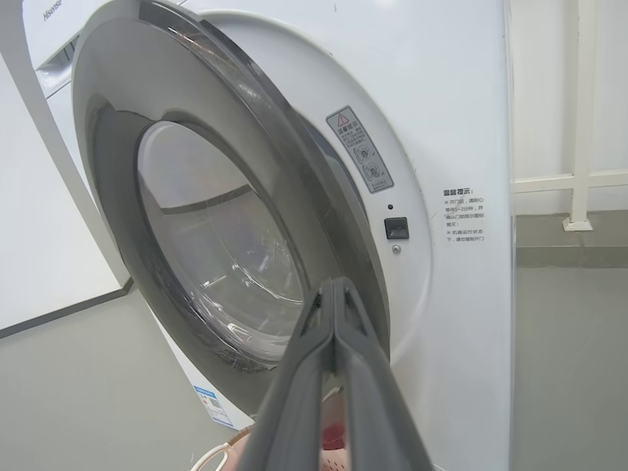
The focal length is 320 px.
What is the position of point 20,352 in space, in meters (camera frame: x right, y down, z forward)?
(-1.352, 0.535, 1.429)

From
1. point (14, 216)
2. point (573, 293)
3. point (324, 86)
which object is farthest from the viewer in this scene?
point (14, 216)

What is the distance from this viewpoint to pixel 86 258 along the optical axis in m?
1.763

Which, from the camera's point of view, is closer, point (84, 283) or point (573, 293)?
point (573, 293)

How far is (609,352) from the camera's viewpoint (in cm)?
63.9

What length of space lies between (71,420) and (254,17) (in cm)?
114.0

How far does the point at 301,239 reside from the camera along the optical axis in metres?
0.206

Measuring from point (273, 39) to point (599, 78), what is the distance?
102.4 centimetres

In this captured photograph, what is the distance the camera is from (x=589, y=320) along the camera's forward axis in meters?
0.734

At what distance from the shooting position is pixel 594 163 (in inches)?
37.06

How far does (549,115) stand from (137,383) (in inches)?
59.44

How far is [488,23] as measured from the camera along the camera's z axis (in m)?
0.212

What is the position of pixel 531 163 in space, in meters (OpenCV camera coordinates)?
(0.702, -0.234, 1.030)

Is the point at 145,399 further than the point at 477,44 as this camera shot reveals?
Yes

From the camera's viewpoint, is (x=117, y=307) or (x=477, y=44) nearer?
(x=477, y=44)

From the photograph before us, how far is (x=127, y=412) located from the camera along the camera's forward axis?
861 millimetres

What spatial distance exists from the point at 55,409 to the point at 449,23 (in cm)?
134.7

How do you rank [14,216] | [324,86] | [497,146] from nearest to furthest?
1. [497,146]
2. [324,86]
3. [14,216]

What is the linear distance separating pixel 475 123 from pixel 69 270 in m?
2.111

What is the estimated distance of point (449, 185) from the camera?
0.851ft

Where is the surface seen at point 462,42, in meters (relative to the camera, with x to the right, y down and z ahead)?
(0.100, -0.131, 0.223)

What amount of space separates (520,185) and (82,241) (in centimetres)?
204.2

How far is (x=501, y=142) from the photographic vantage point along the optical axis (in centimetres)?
23.4
